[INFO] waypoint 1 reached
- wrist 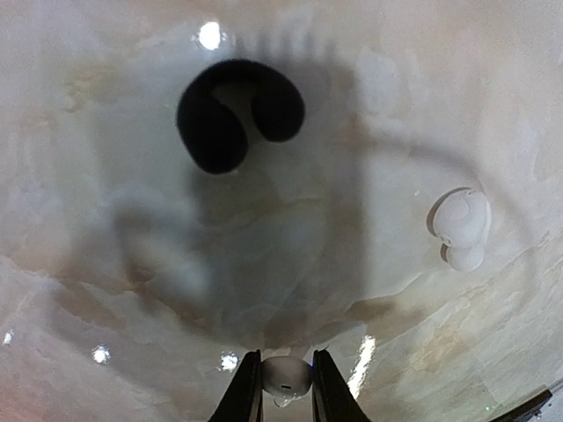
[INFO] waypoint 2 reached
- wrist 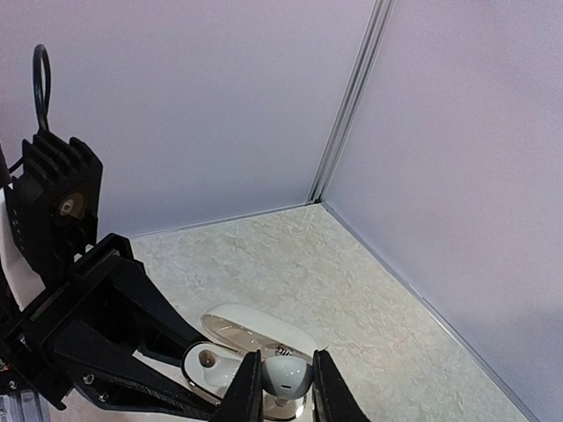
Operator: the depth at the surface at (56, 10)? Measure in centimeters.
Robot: Maybe 27.4 cm.
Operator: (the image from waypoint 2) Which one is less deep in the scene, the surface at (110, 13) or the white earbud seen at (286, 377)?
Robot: Looks like the white earbud seen at (286, 377).
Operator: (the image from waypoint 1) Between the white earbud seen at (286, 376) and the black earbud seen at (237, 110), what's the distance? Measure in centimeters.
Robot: Just about 7.9 cm.
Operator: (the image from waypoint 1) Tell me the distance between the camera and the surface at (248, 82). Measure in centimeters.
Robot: 6.1 cm, roughly.
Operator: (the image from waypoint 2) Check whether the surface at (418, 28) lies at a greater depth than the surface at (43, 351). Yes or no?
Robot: yes
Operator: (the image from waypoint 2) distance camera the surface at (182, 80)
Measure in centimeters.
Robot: Its depth is about 46.6 cm.
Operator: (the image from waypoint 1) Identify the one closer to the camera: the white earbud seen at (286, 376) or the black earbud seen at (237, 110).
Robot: The nearer one is the black earbud.
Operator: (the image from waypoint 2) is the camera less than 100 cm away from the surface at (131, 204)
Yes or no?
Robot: yes
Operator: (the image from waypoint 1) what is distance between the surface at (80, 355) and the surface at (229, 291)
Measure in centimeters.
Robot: roughly 7.6 cm
